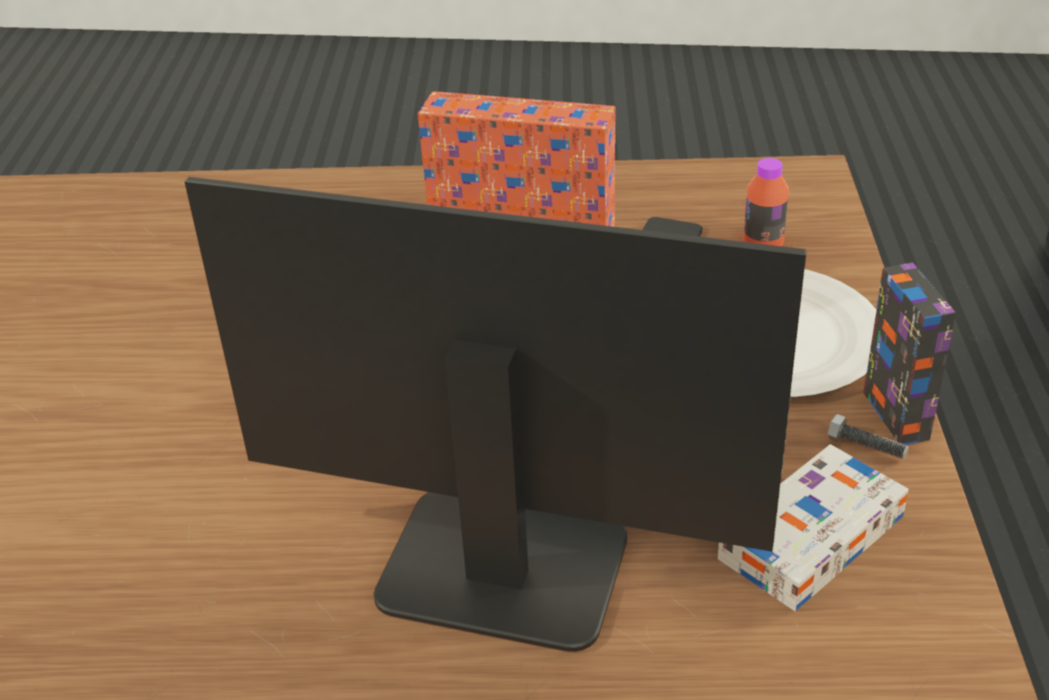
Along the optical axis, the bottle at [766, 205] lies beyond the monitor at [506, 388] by 1.9 ft.
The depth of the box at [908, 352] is 4.3 ft.
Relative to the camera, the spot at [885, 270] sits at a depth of 4.4 ft.
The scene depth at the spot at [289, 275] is 3.6 ft.
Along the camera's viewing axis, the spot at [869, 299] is 5.2 ft out.
